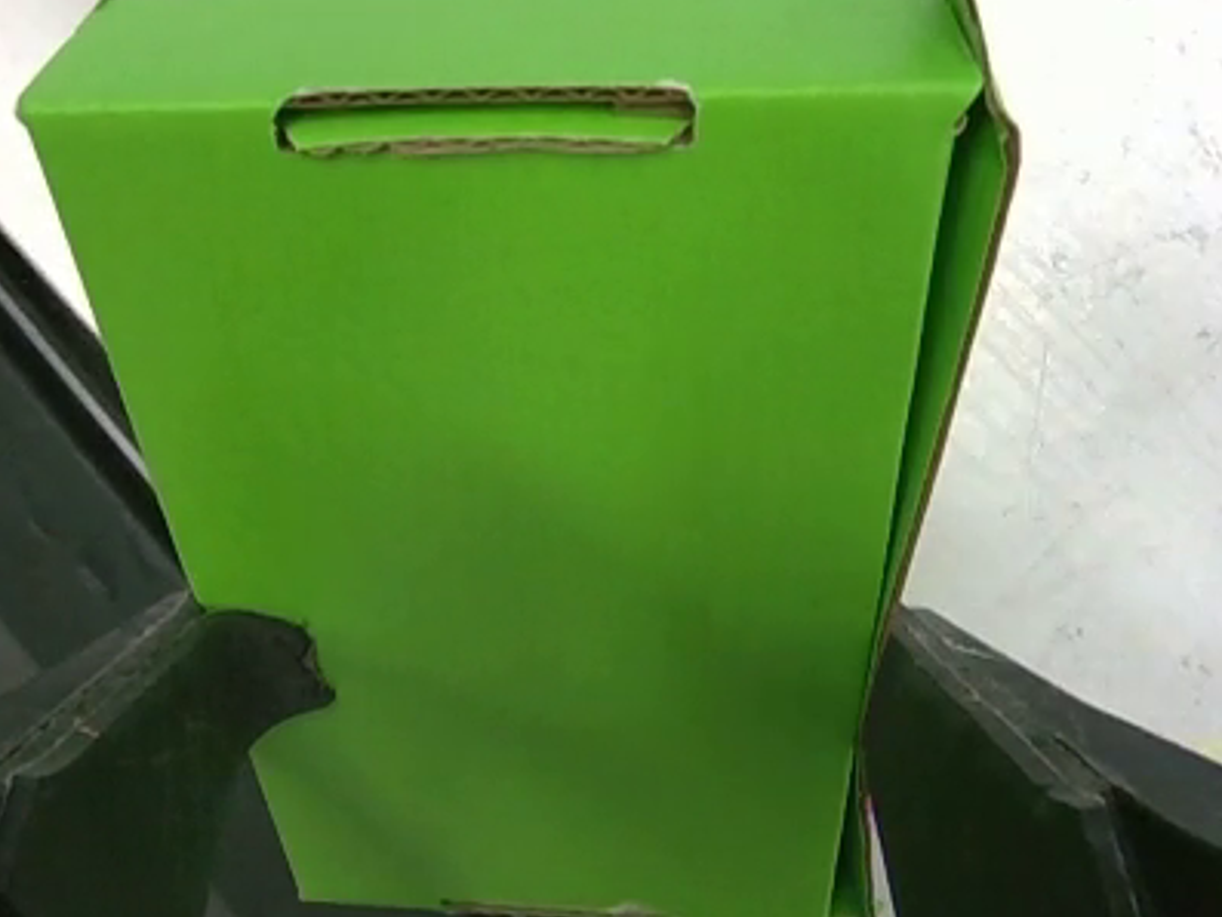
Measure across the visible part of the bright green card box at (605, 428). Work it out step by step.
Actual span ~ 8.4 cm
Endpoints: (175, 535), (969, 338)
Span in pixels = sqrt((969 - 175)**2 + (535 - 338)**2) = 818 px
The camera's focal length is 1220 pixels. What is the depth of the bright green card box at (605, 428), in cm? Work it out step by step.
Distance = focal length * actual span / span in pixels = 1220 * 8.4 / 818 = 12.5 cm
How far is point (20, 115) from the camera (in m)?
0.101
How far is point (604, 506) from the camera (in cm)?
12.3
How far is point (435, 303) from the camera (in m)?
0.109
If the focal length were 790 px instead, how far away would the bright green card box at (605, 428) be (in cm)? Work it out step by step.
Distance = focal length * actual span / span in pixels = 790 * 8.4 / 818 = 8.1 cm
